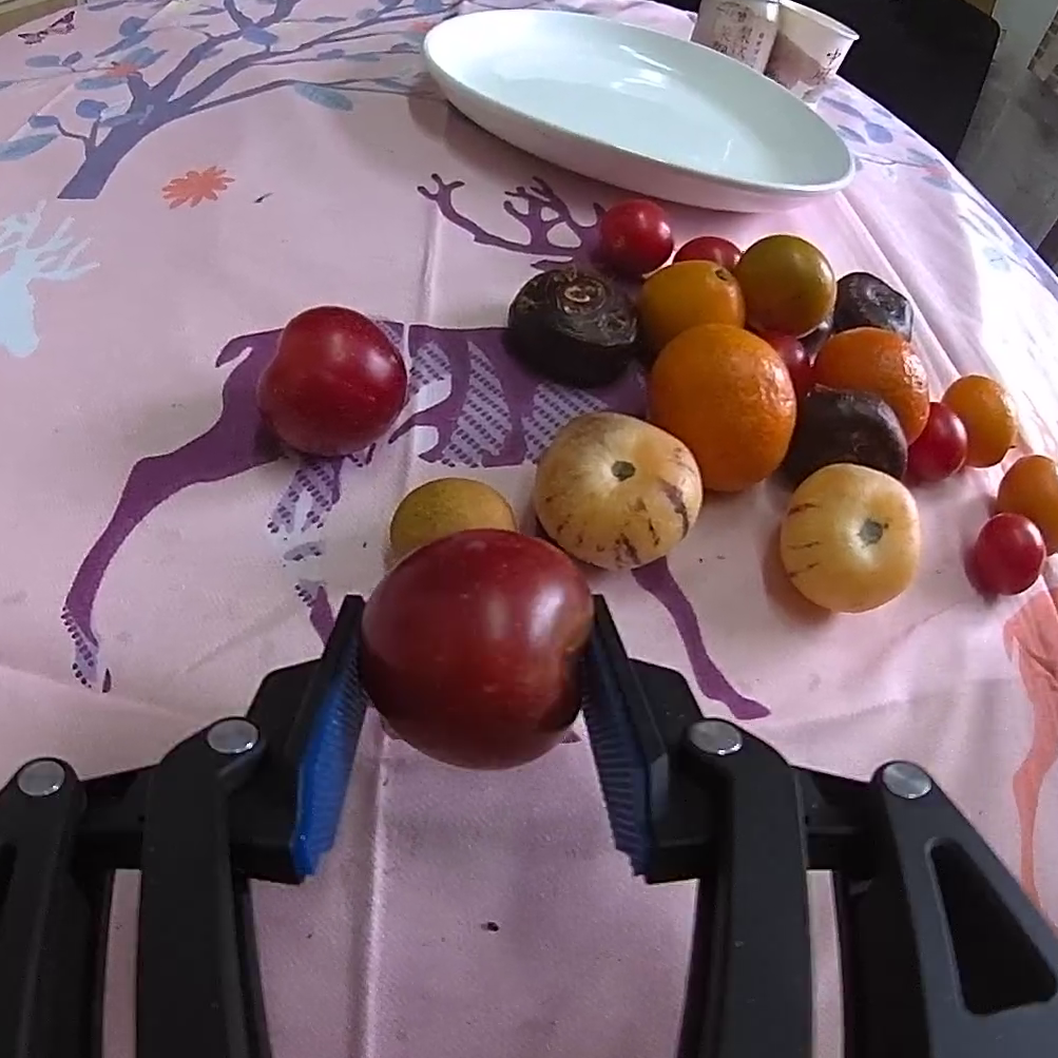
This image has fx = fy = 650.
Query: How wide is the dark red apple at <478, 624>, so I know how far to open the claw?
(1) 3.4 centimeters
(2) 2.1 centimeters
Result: (1) 3.4 centimeters
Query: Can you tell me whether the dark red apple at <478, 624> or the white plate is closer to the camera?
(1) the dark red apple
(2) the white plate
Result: (1) the dark red apple
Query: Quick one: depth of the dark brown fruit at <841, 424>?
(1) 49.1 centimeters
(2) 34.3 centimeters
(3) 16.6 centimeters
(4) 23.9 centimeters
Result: (3) 16.6 centimeters
